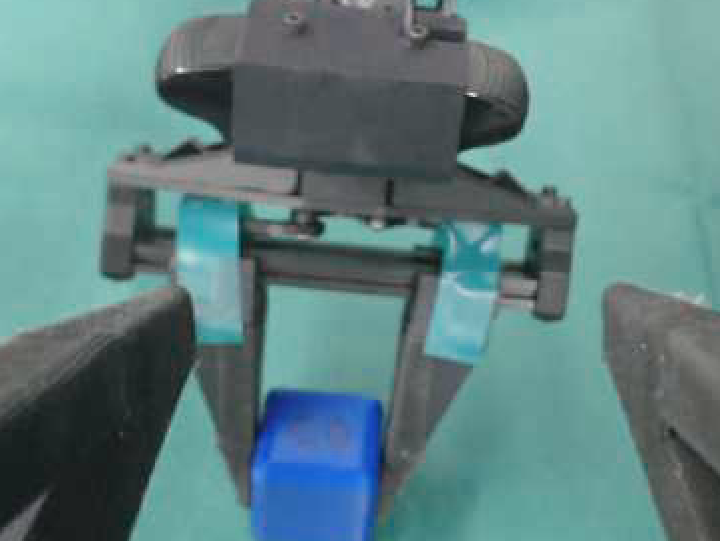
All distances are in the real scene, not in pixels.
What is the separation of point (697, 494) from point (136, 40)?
0.52 metres

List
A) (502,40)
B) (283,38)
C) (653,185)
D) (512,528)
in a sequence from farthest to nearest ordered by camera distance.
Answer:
(502,40) > (653,185) > (512,528) > (283,38)

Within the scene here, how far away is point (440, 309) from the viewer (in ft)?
1.17

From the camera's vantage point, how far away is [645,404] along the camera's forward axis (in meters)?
0.14

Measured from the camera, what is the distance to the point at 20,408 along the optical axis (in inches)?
4.22

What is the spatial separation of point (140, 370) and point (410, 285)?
0.779ft

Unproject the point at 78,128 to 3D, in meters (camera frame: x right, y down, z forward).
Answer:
(-0.122, -0.062, 0.565)

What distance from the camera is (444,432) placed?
0.46 m

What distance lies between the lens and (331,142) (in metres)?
0.29

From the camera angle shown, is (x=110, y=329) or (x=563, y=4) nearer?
(x=110, y=329)

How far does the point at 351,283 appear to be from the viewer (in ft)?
1.23

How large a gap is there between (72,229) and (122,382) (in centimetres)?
40.1

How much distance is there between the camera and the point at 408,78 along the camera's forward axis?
28.2 cm

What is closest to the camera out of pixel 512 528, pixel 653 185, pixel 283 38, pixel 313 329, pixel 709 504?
pixel 709 504

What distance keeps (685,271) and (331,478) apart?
20.6 cm

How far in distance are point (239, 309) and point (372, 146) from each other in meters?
0.09

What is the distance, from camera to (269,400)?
40.7 cm

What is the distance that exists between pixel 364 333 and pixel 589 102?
0.606 feet

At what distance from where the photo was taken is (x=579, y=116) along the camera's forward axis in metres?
0.59

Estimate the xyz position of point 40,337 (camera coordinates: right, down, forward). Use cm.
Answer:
(-3.1, 0.7, 12.8)

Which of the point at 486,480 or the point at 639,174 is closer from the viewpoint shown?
the point at 486,480

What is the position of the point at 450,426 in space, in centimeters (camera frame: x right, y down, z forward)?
(3.2, 5.6, 46.2)

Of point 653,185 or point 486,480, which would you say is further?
point 653,185
